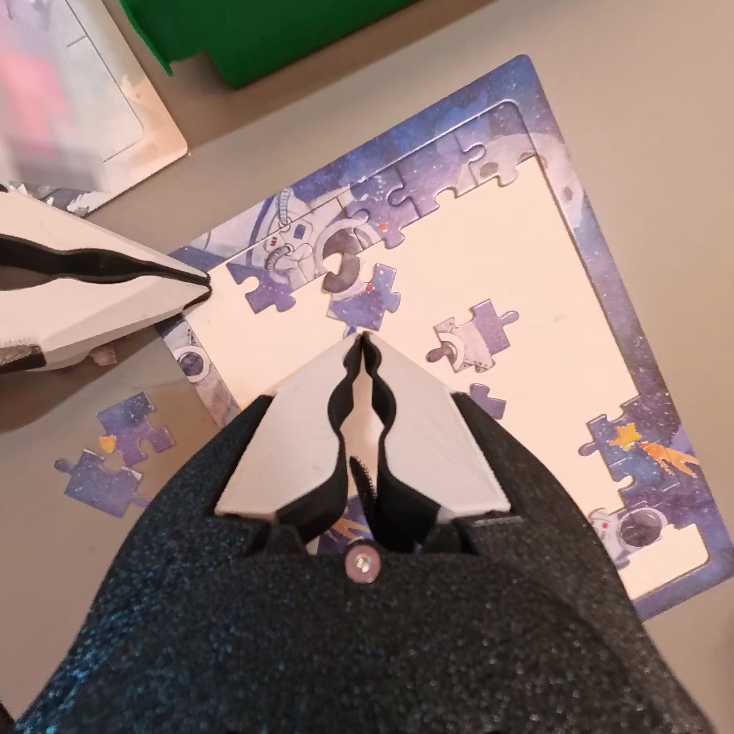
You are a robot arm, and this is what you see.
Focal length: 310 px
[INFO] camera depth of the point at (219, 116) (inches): 6
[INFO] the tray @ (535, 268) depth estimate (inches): 6
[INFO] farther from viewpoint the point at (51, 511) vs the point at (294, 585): point at (51, 511)
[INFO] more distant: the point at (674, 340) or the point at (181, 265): point at (674, 340)
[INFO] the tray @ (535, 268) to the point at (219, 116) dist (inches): 7
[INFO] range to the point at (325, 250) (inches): 6
